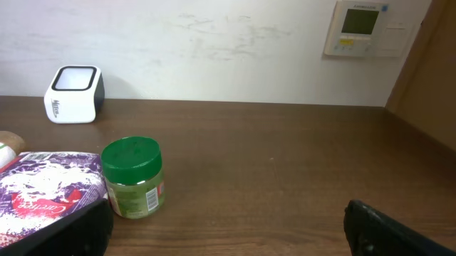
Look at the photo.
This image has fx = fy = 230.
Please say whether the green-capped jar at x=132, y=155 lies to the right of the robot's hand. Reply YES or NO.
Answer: NO.
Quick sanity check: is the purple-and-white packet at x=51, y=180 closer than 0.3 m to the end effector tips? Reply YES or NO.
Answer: YES.
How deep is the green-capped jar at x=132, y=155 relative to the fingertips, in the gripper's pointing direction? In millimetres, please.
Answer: Roughly 155 mm.
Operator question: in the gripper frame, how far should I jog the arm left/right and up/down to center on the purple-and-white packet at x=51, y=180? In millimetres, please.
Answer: 191 mm to the left, 86 mm down.
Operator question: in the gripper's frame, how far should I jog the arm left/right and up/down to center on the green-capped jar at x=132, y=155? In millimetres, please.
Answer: 109 mm to the left, 69 mm down.
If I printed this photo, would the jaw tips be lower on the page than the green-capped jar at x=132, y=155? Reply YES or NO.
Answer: YES.
